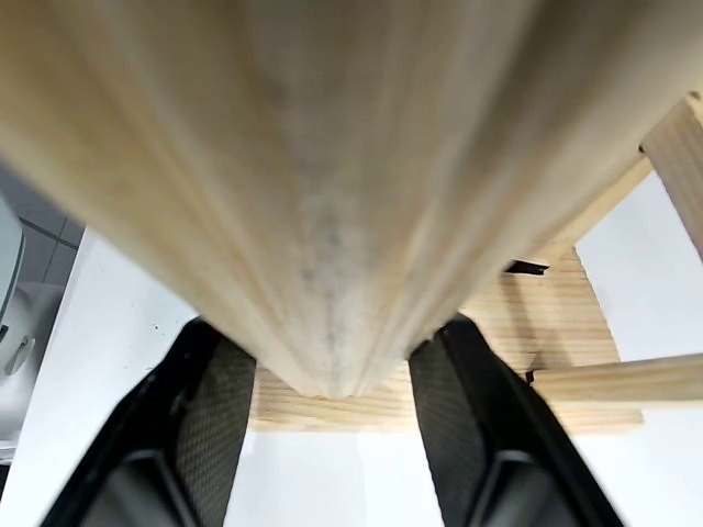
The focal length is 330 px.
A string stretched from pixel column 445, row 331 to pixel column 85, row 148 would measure 7 centimetres.
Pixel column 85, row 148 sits 4 centimetres from the camera.
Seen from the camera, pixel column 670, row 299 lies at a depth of 25 centimetres.
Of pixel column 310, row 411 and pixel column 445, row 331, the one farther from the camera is pixel column 310, row 411.
